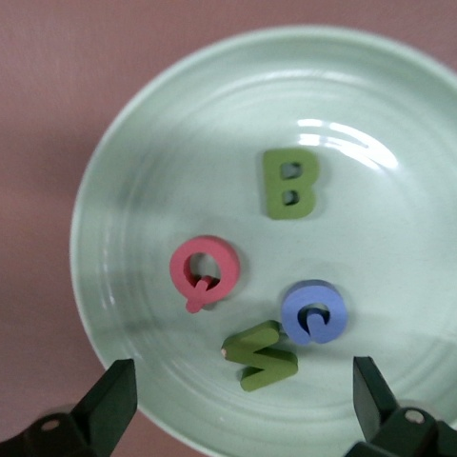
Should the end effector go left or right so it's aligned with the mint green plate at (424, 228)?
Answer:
From what I can see, right.
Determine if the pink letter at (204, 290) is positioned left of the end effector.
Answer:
Yes.
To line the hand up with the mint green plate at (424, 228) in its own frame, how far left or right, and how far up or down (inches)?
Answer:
You'd move 3.2in right and 2.3in up.
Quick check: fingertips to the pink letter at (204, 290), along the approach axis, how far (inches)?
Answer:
0.7in forward.
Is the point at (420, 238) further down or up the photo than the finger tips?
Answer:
The point at (420, 238) is further up in the photo.
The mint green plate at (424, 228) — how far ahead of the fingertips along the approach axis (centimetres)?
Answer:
Close to 0.9cm.
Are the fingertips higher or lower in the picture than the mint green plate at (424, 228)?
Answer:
In the picture, the fingertips appear lower than the mint green plate at (424, 228).
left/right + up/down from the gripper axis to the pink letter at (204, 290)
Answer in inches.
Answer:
Move 0.8in left and 1.1in up.
